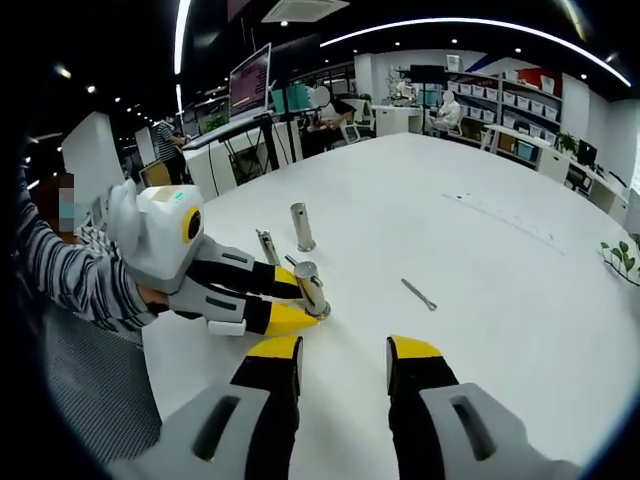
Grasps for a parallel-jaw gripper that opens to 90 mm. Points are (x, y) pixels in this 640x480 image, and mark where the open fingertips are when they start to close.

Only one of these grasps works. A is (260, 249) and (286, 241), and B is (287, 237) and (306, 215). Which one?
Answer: B

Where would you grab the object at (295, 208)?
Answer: [[291, 226], [312, 228]]

